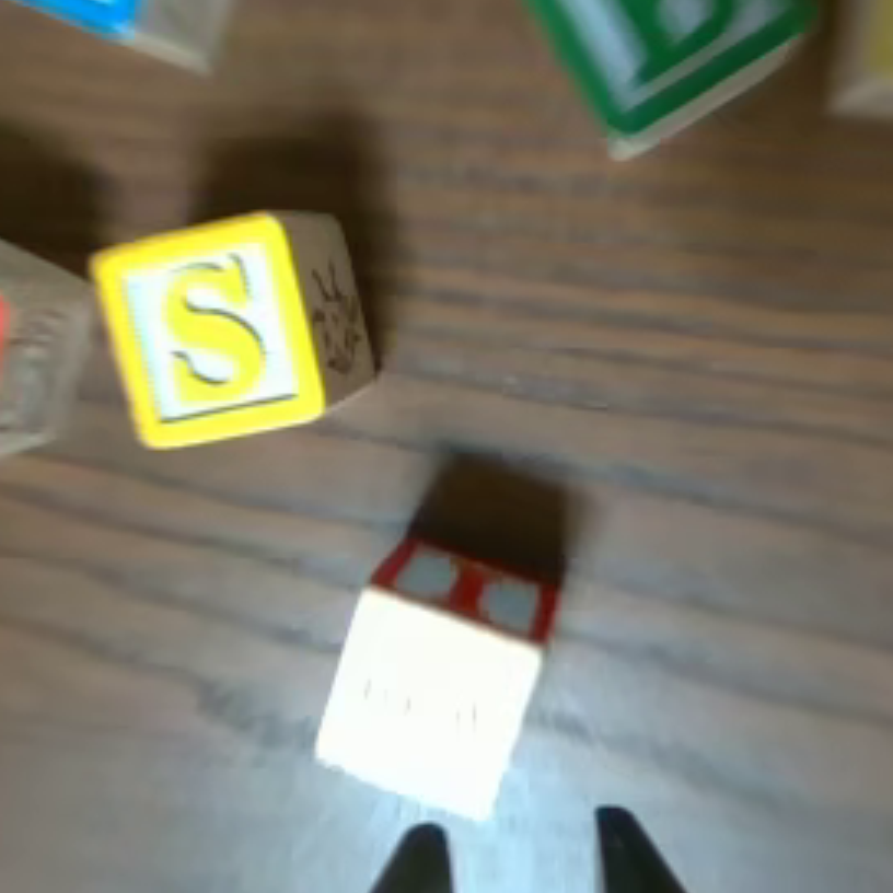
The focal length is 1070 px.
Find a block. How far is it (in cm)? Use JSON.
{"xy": [228, 293], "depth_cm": 15.4}
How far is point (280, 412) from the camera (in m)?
0.157
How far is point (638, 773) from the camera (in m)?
0.195
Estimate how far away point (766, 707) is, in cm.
18.8
